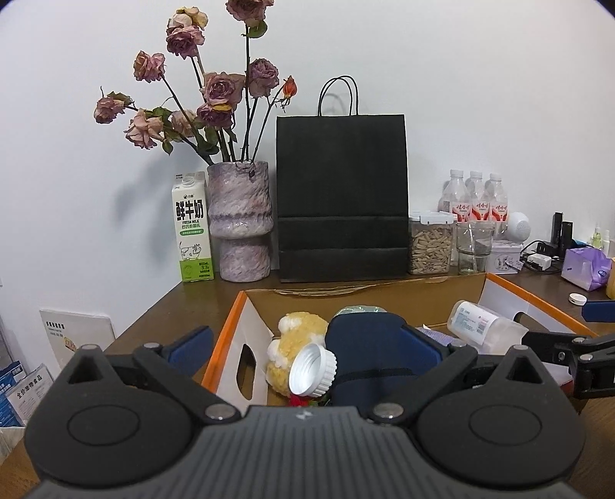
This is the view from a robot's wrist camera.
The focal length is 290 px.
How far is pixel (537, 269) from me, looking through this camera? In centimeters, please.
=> 52.8 cm.
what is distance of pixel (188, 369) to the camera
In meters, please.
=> 0.113 m.
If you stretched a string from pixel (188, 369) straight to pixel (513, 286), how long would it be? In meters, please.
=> 0.352 m.
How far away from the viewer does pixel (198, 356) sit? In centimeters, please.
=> 12.3 cm.
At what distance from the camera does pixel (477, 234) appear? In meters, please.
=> 0.557 m.
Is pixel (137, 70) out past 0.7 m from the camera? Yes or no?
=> No.
